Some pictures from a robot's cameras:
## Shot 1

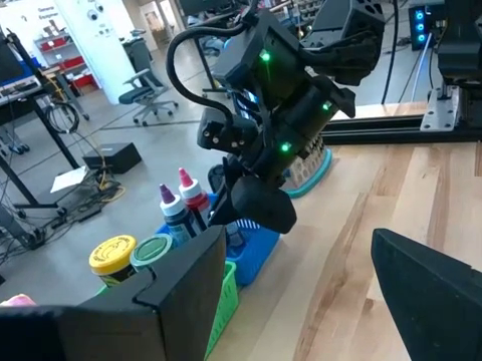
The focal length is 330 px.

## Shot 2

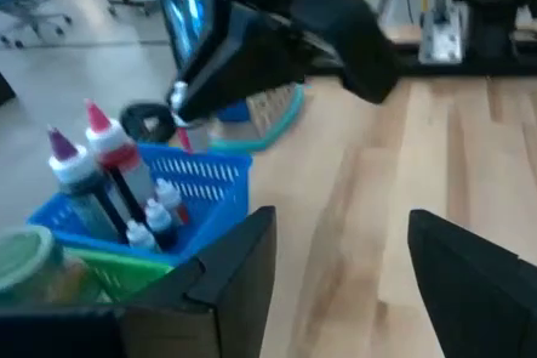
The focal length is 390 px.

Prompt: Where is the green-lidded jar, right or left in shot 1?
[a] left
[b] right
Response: a

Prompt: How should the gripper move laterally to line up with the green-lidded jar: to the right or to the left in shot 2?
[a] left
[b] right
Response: a

